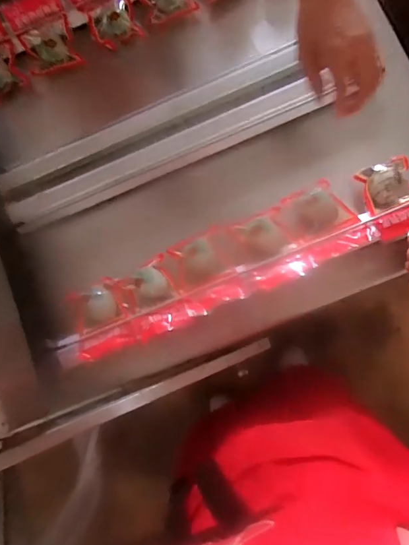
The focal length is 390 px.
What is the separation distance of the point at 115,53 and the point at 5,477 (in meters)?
1.426

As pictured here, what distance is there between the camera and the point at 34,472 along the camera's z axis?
1.451 metres

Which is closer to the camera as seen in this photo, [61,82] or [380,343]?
[61,82]

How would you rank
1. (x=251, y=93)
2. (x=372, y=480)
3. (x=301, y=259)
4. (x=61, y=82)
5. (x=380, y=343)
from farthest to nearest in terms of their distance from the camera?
(x=380, y=343) > (x=61, y=82) > (x=251, y=93) > (x=301, y=259) > (x=372, y=480)

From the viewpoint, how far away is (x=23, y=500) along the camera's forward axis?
1.417 meters

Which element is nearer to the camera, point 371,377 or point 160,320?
point 160,320

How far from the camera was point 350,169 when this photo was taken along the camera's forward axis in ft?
2.146

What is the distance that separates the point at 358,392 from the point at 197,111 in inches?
38.43

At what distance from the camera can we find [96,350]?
56.3 centimetres

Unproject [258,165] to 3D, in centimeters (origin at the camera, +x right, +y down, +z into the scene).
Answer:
(9.9, -19.3, 71.5)

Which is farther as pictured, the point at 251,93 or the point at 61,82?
the point at 61,82

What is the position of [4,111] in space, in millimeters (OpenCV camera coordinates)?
(-337, -271, 666)

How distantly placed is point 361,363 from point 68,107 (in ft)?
3.399

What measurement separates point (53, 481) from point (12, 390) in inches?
48.36

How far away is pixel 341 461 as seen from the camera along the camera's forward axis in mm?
408

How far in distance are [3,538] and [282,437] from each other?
1388 millimetres

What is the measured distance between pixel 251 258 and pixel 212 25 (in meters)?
0.416

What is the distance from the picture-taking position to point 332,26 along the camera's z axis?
0.415 meters

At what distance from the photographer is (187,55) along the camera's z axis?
698mm

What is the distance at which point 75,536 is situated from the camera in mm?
717

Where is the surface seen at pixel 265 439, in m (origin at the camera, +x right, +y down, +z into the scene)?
(0.075, 0.206, 0.479)

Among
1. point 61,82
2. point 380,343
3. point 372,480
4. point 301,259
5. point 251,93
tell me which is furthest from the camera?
point 380,343

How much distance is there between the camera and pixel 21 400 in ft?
1.644
